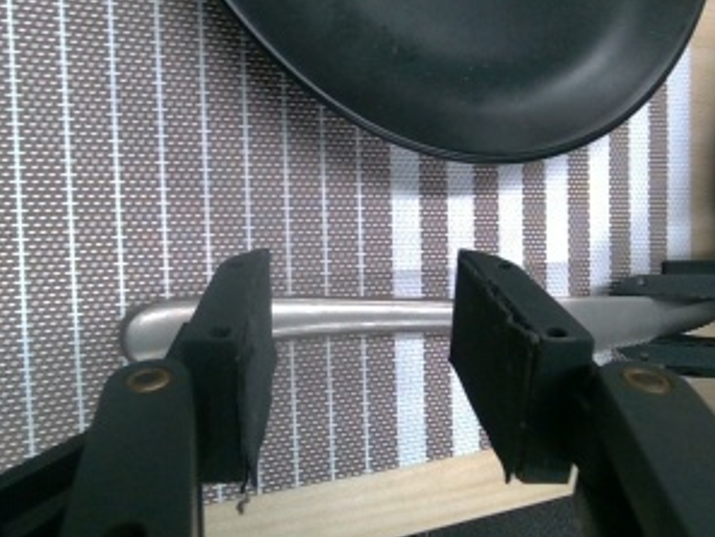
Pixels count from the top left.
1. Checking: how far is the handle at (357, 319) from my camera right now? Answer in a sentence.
The handle at (357, 319) sits about 170mm away.
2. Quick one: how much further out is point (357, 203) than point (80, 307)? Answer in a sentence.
Point (357, 203) sits 35mm further back.
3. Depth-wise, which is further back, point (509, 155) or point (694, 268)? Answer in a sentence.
Point (694, 268) sits farther back.
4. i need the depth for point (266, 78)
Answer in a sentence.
That's 163mm.
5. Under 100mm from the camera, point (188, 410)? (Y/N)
Y
